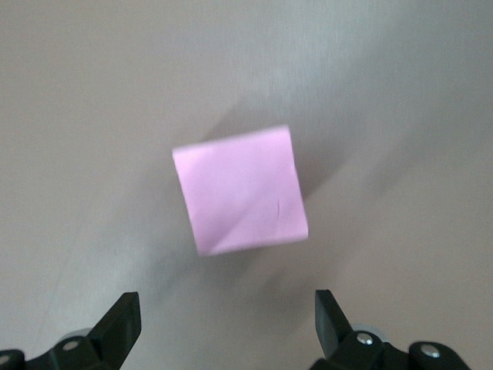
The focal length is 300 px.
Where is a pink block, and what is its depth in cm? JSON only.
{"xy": [239, 180], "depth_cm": 15.9}
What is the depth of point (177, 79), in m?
0.207
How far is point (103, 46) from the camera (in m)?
0.205
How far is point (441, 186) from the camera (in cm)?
21.1
